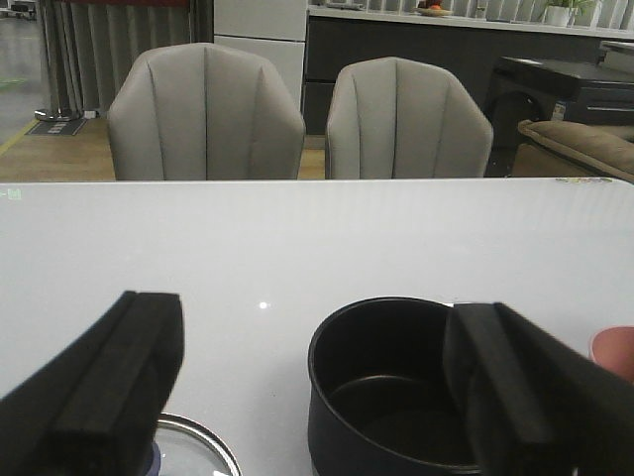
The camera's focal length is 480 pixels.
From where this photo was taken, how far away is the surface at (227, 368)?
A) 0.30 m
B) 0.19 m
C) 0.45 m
C)

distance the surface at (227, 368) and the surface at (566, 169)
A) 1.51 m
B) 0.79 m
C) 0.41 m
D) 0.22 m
A)

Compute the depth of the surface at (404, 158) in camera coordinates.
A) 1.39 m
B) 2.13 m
A)

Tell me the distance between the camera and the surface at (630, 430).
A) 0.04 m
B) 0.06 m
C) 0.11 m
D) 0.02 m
B)

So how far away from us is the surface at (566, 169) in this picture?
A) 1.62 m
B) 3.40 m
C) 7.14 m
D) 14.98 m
A)

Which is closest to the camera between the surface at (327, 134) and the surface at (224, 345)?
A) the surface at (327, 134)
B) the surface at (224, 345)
B)

